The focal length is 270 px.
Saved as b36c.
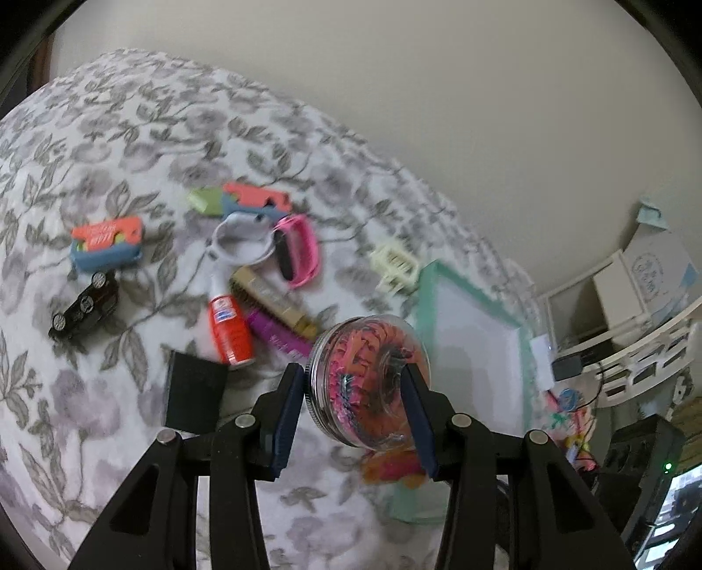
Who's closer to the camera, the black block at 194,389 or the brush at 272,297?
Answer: The black block sits closer.
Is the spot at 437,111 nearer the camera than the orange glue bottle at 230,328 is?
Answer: Nope.
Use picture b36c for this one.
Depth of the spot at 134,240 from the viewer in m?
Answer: It's about 0.161 m away.
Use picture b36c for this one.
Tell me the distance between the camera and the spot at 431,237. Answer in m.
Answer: The camera is 0.397 m from the spot at 431,237.
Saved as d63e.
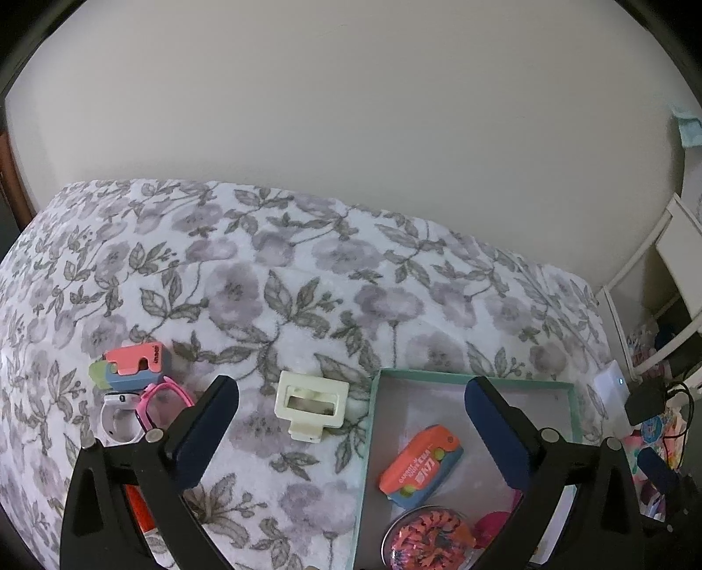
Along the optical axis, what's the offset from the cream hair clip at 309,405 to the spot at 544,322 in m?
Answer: Around 0.100 m, I think.
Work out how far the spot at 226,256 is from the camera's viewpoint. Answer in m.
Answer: The depth is 0.284 m.
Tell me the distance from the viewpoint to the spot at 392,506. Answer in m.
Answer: The depth is 0.163 m.
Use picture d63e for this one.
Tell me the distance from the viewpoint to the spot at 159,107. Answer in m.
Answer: That's 0.277 m.
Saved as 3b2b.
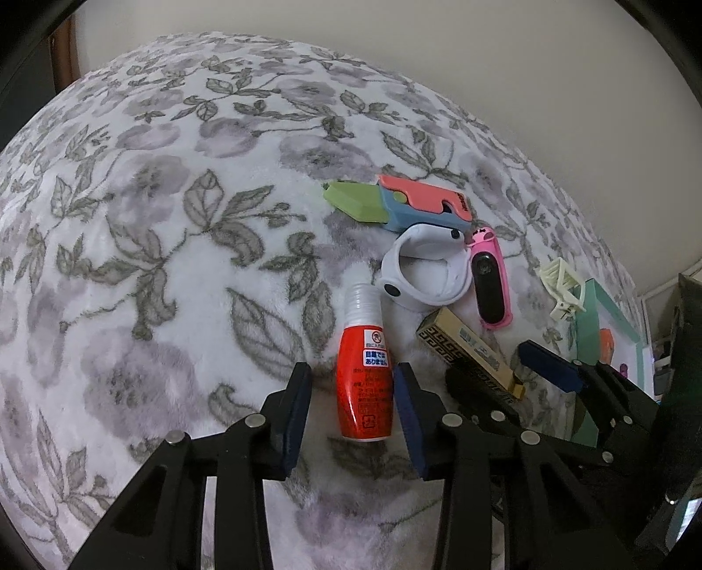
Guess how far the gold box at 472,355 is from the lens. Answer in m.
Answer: Looks like 0.134 m.
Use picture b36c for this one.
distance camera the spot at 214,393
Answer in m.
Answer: Estimated at 0.150 m.
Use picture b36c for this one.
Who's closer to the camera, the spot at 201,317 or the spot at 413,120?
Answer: The spot at 201,317 sits closer.
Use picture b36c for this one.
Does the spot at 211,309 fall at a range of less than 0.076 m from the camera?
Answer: Nope.
